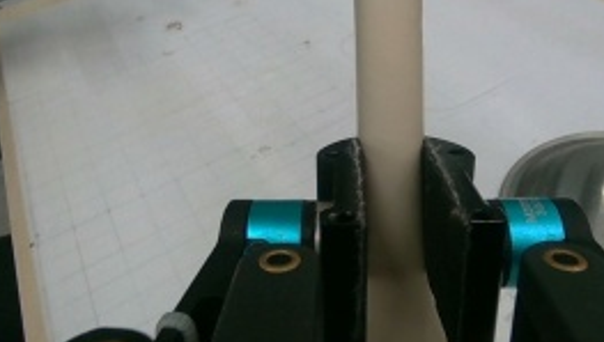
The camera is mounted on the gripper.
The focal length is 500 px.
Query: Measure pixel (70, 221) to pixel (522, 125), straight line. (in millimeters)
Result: ~313 mm
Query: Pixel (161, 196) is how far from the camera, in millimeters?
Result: ~347 mm
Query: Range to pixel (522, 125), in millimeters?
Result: ~331 mm
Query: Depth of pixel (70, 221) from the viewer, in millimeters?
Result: ~346 mm
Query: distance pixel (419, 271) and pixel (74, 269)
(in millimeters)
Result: ~267 mm
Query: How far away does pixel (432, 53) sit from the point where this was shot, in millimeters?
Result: ~411 mm
